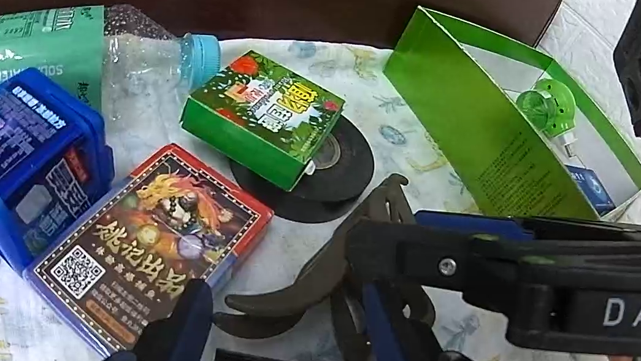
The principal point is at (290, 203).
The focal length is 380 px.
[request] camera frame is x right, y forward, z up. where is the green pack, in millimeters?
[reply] (-14, 160, 35)
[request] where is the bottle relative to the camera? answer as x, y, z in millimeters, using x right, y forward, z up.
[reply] (-94, 128, 54)
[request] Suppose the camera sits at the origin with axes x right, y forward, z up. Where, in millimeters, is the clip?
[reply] (-2, 117, -36)
